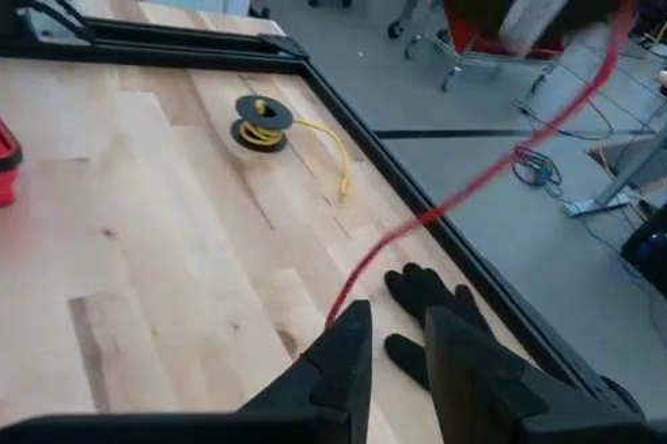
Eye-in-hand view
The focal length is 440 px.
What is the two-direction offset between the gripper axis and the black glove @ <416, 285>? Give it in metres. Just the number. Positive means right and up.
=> (0.043, -0.127)
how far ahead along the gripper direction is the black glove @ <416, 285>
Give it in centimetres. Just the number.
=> 28.4
